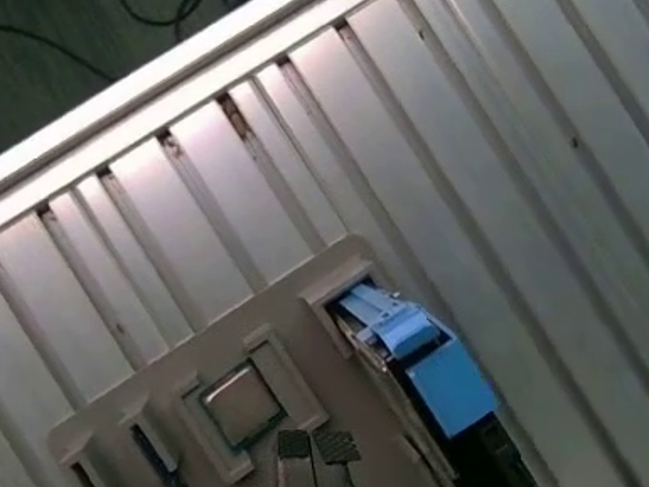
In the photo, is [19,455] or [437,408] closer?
[437,408]

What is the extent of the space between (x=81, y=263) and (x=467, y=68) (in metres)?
0.247

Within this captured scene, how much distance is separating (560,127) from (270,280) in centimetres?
19.0

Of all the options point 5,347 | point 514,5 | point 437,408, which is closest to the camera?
point 437,408

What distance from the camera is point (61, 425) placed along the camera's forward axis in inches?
14.05

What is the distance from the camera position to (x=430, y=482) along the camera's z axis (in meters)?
0.371

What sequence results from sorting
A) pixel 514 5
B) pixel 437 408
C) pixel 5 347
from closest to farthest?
pixel 437 408, pixel 5 347, pixel 514 5

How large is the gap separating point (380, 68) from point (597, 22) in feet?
0.432

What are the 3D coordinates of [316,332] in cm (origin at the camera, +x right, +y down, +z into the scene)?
(-0.5, 4.8, 37.1)

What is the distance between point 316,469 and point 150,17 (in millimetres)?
1123

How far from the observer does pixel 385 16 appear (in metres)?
0.382

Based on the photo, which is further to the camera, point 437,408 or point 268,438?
point 268,438

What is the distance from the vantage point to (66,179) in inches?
14.19

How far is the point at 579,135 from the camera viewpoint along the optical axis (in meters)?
0.399

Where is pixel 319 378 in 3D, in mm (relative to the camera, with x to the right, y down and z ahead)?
(-4, 73, 372)

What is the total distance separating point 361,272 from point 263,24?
0.154m

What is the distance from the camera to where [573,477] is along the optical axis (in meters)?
0.401

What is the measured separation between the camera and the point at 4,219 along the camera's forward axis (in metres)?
0.357

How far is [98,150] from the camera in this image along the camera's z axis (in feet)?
1.188

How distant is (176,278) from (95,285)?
1.81 inches

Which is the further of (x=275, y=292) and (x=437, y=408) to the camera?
(x=275, y=292)

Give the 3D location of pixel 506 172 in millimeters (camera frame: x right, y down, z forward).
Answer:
(104, -41, 393)

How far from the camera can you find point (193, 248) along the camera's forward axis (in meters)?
0.371
